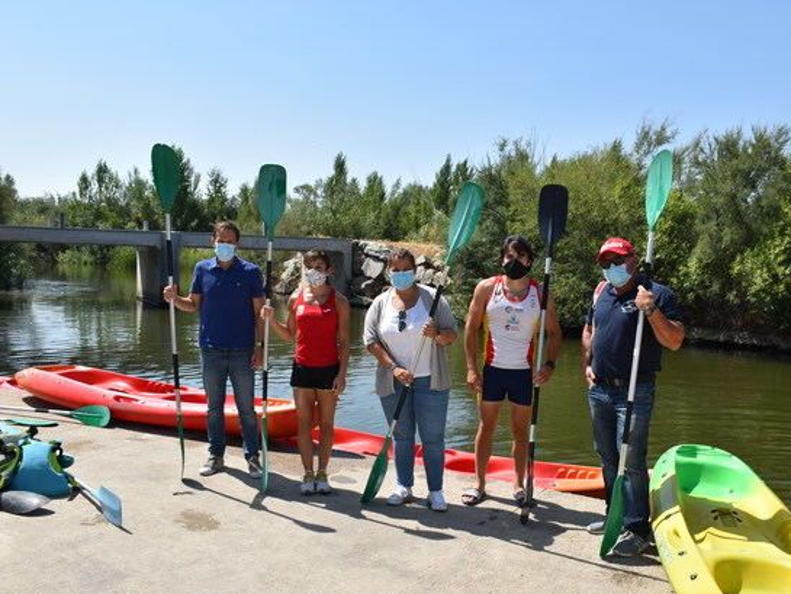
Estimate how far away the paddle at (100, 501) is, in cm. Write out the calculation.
Edges: (69, 473), (122, 527)
True size ≈ 42.1 cm
Apparent size = √((122 - 69)² + (527 - 473)²) = 76 px
Focal length ≈ 710 px
Distance from the camera = focal length · true size / apparent size = 710 · 42.1 / 76 = 393.3 cm
